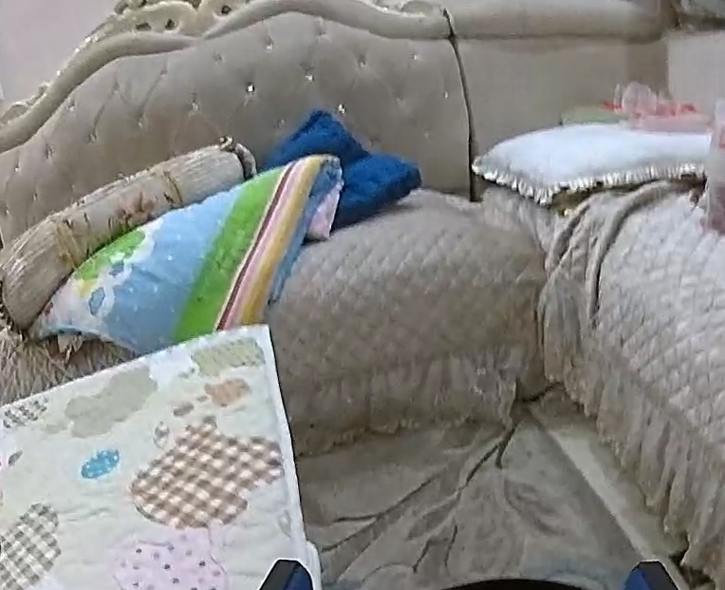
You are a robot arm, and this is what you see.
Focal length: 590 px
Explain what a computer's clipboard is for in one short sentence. It temporarily holds copied or cut data so that it can be pasted elsewhere.
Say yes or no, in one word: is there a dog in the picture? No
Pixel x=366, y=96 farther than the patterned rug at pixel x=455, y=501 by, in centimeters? Measured from the camera, pixel x=366, y=96 sits behind the patterned rug at pixel x=455, y=501 by 56.9 cm.
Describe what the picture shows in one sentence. A beige corner sofa with a tufted back and quilted covers holds a bolster, a striped colourful folded item, a dark blue cloth and a white fringed cushion, with a patchwork-patterned padded item in front and a patterned rug on the floor.
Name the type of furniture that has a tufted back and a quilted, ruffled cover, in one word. Sofa
